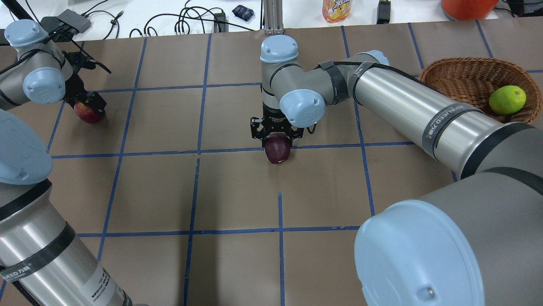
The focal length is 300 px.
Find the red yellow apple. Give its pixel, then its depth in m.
(90, 114), 0.915 m
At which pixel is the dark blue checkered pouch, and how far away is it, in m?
(241, 12), 1.218 m
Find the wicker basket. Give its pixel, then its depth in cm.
(482, 75), 91.7 cm
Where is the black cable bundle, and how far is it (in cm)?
(187, 11), 120.1 cm
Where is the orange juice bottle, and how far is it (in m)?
(333, 10), 1.153 m
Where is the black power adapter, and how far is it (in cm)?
(384, 7), 117.7 cm
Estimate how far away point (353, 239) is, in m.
0.767
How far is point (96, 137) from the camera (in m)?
0.940
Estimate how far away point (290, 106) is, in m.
0.537
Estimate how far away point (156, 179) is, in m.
0.866
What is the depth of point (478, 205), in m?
0.229
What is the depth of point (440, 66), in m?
0.899
